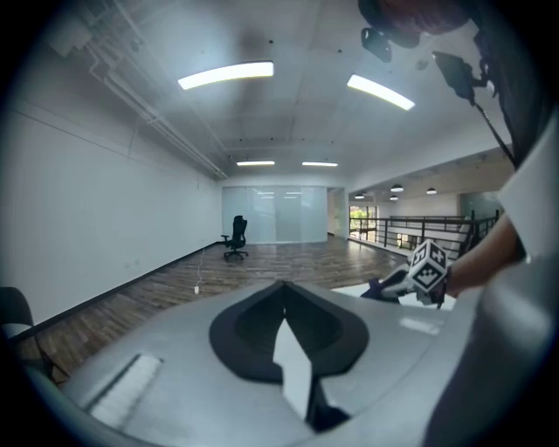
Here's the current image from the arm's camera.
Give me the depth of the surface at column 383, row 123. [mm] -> 2384 mm.
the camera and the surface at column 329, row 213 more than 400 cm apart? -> yes
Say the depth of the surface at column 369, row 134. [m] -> Maybe 2.971 m.
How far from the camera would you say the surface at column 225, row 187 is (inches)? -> 182.9 in from the camera.
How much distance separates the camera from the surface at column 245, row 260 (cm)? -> It's 297.3 cm away.
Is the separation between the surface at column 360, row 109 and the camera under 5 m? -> yes
